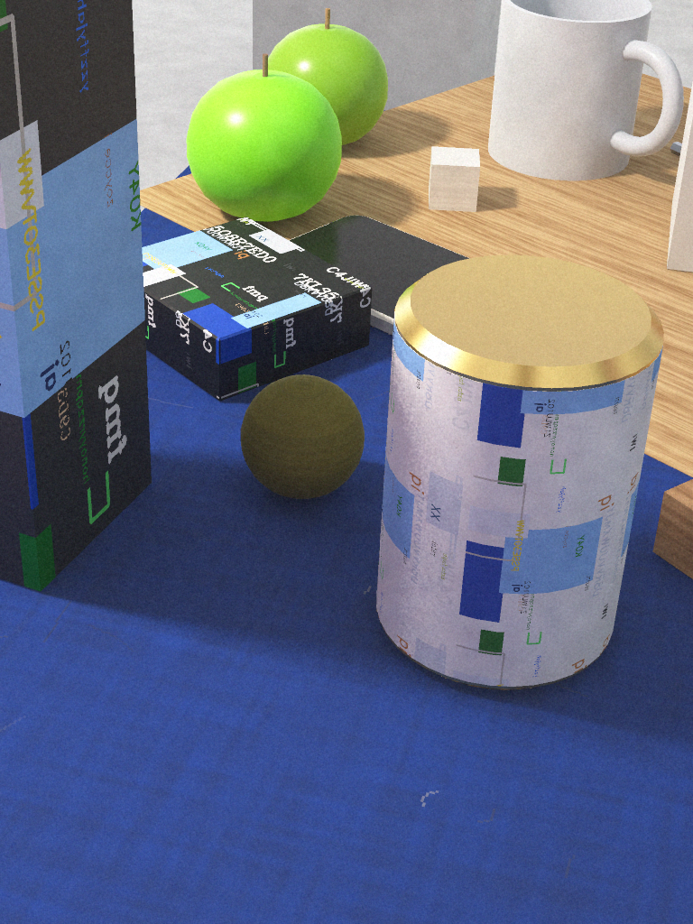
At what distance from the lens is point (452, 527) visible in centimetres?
41.0

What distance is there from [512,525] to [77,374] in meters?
0.145

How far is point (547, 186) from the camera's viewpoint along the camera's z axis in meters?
0.762

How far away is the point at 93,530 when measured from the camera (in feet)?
1.614

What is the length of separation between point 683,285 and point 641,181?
120 millimetres

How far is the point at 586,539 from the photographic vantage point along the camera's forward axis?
41.1 cm

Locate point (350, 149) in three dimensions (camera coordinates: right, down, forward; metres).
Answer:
(0.002, -0.167, 0.795)

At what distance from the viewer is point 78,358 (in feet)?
1.490

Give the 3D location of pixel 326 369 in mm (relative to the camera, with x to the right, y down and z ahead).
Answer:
(-8, -37, 596)

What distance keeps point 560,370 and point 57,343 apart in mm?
153

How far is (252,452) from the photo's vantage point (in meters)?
0.501

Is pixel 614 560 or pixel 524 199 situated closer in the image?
pixel 614 560

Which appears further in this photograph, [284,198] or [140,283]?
[284,198]

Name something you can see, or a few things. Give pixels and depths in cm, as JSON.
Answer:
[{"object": "ball", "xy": [302, 437], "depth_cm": 49.2}, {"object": "box", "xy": [247, 307], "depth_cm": 57.9}]

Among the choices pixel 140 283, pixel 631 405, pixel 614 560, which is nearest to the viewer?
pixel 631 405

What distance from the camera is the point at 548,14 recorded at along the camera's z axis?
2.605 ft

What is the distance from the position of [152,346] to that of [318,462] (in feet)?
0.434

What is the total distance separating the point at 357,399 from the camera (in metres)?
0.578
